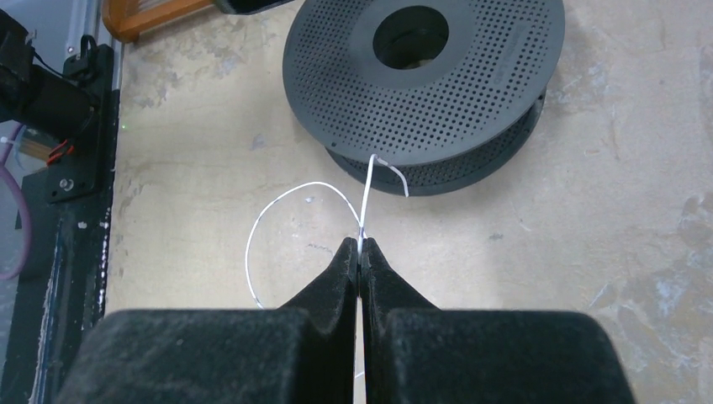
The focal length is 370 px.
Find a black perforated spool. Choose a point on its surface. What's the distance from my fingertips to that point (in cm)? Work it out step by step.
Where the fingertips would meet: at (359, 245), depth: about 15.0 cm
Black perforated spool: at (417, 75), depth: about 24.8 cm
Ahead = object depth - fingertip depth = 24.8 - 15.0 = 9.8 cm
Right of the fingertips: about 3.8 cm
Down from the fingertips: about -10.6 cm
Distance = sqrt(ahead^2 + right^2 + down^2) = sqrt(9.8^2 + 3.8^2 + (-10.6)^2) = 14.9 cm
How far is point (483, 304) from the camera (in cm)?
25.9
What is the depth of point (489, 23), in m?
0.243
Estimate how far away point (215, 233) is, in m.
0.339
